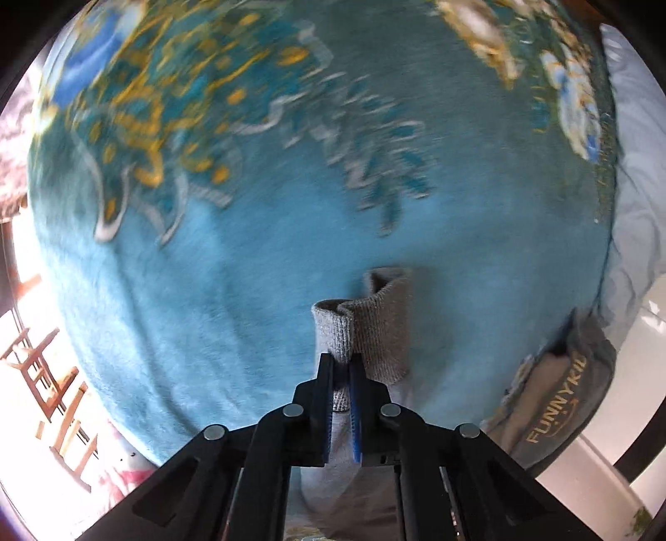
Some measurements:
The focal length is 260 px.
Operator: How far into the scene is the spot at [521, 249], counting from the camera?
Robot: It's about 18.4 cm away.
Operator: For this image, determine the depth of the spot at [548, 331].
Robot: It's roughly 26.3 cm from the lens.
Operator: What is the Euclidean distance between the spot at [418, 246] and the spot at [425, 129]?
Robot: The distance is about 7.4 cm.
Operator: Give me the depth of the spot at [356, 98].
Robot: Approximately 10.9 cm.
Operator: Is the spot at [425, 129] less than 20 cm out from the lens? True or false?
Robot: True.
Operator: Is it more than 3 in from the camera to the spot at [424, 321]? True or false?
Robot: True.
